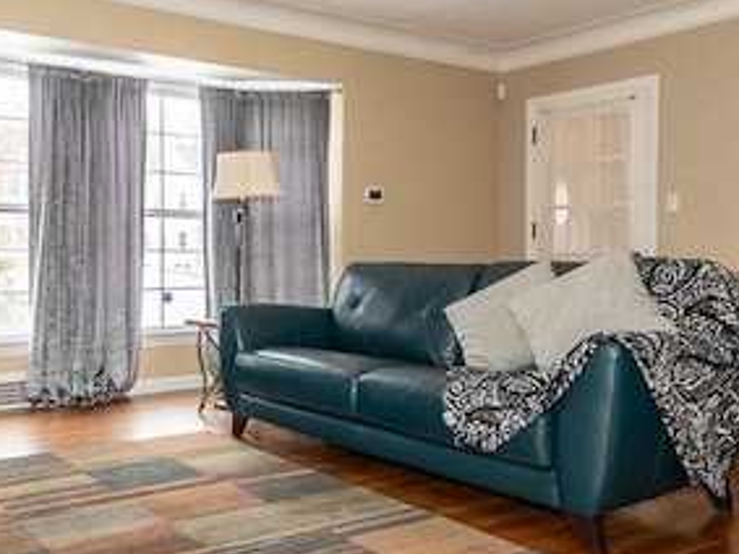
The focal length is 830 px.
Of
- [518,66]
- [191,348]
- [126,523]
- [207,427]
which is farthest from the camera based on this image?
[518,66]

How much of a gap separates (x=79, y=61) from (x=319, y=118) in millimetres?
1735

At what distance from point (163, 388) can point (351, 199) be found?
186 cm

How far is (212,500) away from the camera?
3026mm

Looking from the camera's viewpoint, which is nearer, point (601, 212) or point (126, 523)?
point (126, 523)

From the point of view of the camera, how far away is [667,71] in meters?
5.81

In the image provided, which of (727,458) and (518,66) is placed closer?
(727,458)

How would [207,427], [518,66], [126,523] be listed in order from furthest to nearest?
[518,66], [207,427], [126,523]

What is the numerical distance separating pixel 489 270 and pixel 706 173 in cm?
251

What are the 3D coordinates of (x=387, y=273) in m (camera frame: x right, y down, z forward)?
(0.08, -0.02, 4.27)

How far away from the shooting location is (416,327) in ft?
12.9

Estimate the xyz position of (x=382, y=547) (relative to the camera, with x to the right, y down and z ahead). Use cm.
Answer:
(3, 85, 260)

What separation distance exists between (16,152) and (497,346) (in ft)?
11.0

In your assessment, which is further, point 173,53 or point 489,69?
point 489,69

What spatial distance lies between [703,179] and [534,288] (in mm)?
2893

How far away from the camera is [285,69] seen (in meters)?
5.52

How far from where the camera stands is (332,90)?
19.4ft

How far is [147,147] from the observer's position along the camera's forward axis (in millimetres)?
5416

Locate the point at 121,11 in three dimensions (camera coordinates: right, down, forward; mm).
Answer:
(-1463, -1548, 4764)

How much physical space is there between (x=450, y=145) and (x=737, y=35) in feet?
6.64

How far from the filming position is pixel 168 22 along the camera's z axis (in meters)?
4.96

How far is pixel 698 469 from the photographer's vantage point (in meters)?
2.80

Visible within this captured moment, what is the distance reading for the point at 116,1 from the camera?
473 centimetres
